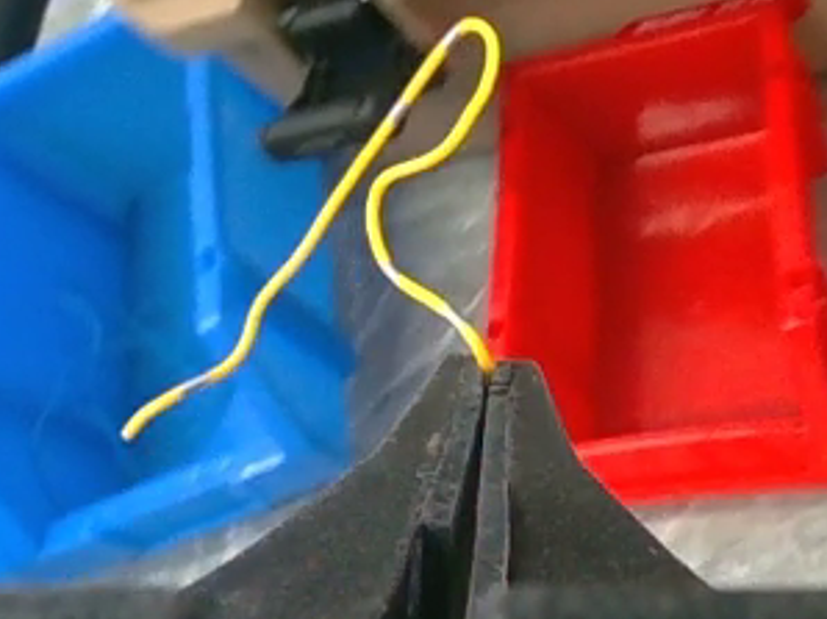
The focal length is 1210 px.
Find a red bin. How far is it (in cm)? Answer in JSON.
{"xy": [670, 309], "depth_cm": 51.0}
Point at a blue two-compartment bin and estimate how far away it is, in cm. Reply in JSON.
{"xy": [6, 267], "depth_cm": 57.5}
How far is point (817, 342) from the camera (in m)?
0.402
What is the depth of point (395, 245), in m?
0.592
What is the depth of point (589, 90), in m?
0.506
